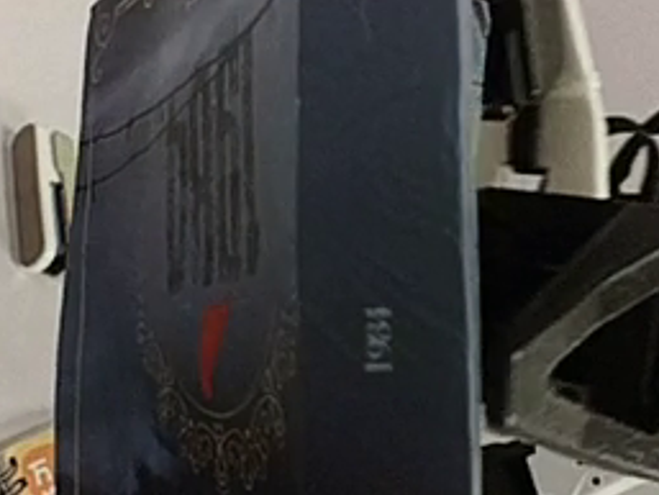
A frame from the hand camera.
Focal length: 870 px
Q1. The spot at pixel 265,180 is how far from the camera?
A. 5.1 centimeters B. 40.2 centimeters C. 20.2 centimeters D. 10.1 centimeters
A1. D

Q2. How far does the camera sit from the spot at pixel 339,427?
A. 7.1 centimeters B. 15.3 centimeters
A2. A

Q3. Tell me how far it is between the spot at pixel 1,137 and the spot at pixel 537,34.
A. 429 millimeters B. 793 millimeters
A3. A

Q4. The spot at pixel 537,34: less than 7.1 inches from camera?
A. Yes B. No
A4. B

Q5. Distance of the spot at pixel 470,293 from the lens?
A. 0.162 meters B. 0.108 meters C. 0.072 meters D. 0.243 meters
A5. C

